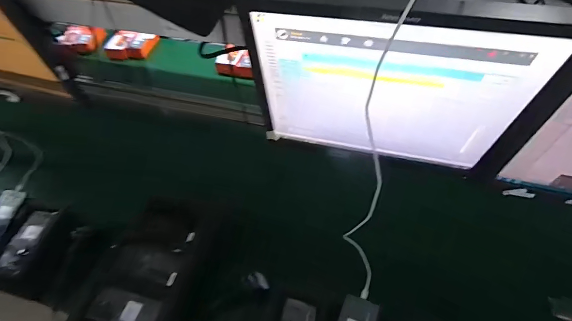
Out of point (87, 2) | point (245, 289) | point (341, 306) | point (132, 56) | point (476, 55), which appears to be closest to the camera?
point (476, 55)

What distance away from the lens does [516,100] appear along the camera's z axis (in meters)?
0.398

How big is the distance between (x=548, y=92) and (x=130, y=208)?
1031 millimetres

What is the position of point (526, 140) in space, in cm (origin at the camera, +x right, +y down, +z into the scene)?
(32.3, -2.8, 43.2)

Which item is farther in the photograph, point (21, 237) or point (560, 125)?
point (21, 237)

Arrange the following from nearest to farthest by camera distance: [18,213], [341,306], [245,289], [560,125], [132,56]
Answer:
1. [560,125]
2. [341,306]
3. [245,289]
4. [18,213]
5. [132,56]

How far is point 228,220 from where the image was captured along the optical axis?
0.880 m

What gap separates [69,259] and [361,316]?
77.5cm

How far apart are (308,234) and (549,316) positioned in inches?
23.21

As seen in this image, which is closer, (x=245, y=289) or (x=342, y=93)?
(x=342, y=93)

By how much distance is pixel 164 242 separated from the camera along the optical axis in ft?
2.666

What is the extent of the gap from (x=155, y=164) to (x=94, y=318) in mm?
472

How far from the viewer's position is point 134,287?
76.0cm

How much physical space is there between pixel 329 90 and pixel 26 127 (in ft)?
3.323

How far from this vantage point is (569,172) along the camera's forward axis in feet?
1.521

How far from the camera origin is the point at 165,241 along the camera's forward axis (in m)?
0.814

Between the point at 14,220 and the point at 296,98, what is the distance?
0.952m

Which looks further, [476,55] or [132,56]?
[132,56]

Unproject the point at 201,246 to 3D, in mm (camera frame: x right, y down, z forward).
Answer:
(-220, 222, 832)

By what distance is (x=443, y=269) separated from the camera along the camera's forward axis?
72.1 cm

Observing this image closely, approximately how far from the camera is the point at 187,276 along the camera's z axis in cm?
79.0

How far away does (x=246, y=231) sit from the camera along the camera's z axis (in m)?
0.877

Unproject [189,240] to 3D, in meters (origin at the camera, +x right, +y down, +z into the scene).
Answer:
(-0.250, 0.207, 0.831)
